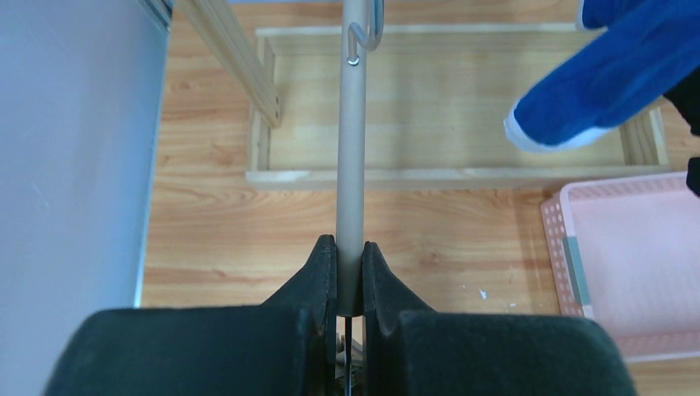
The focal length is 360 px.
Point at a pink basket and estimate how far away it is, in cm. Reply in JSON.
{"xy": [621, 222], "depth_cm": 50.2}
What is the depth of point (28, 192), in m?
0.368
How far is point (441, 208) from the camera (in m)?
0.515
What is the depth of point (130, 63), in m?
0.525
